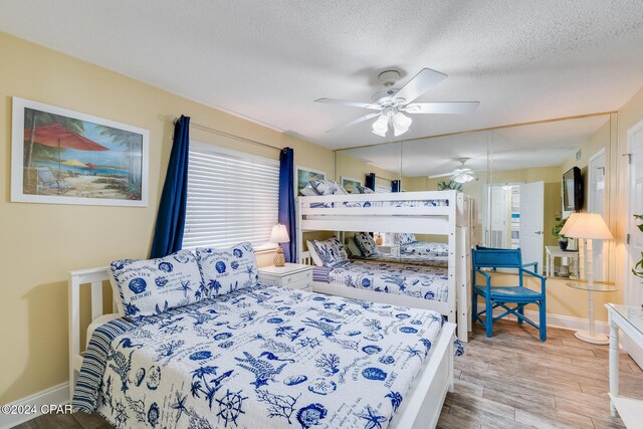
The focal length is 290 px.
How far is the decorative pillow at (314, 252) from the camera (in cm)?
393.0
